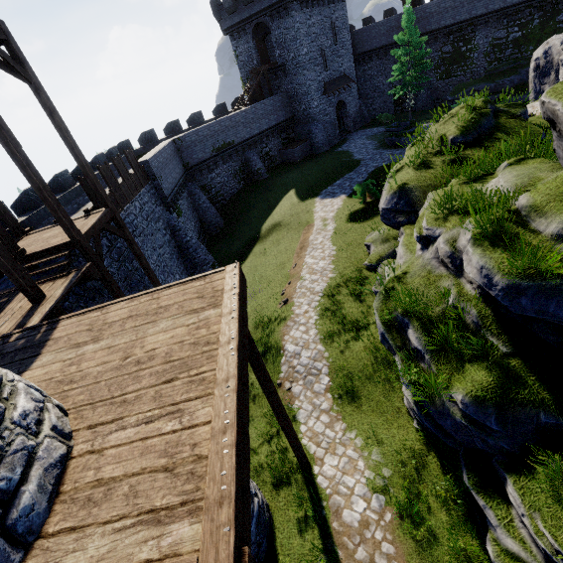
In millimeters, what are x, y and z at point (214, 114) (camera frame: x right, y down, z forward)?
(-7363, -18491, 35332)

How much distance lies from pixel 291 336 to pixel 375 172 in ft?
58.2

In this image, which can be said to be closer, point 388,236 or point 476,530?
point 476,530

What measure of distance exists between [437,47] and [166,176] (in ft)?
117

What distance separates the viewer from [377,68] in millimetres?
41993

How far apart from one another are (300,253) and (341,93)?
28976mm

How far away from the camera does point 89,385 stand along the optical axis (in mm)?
4974

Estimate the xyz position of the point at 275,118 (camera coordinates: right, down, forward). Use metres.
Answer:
(-0.65, -18.02, 35.29)

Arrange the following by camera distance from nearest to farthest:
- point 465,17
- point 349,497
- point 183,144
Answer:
point 349,497 → point 183,144 → point 465,17

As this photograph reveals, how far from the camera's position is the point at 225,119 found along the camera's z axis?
1202 inches

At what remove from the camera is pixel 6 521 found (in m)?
3.13

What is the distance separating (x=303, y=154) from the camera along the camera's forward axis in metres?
36.9

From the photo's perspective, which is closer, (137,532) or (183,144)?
(137,532)

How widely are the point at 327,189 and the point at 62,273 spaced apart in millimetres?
20416

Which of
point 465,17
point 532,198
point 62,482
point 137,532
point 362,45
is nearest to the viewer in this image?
point 137,532

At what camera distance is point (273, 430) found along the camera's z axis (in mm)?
10422

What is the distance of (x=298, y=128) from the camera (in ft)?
124

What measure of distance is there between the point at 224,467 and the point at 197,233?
26.1 meters

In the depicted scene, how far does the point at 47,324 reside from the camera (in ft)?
23.4

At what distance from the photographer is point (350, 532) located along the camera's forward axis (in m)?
7.21

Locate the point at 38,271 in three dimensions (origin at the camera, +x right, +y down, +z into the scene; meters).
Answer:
(-7.56, -0.31, 9.84)

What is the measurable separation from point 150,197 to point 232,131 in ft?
49.8

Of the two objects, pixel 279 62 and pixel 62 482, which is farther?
pixel 279 62
